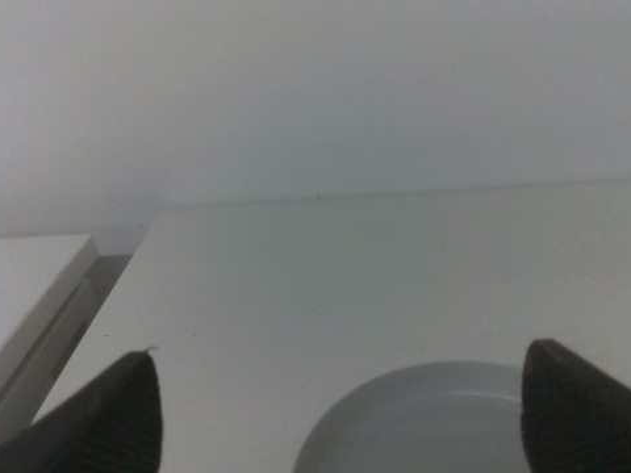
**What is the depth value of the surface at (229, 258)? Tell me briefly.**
In camera coordinates, the surface at (229, 258) has a depth of 54.2 cm.

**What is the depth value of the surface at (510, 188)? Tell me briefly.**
In camera coordinates, the surface at (510, 188) has a depth of 62.4 cm.

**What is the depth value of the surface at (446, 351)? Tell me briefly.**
In camera coordinates, the surface at (446, 351) has a depth of 40.0 cm.

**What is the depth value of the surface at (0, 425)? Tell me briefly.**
In camera coordinates, the surface at (0, 425) has a depth of 43.1 cm.

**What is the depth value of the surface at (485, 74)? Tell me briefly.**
In camera coordinates, the surface at (485, 74) has a depth of 57.1 cm.

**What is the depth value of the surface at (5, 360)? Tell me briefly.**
In camera coordinates, the surface at (5, 360) has a depth of 44.8 cm.

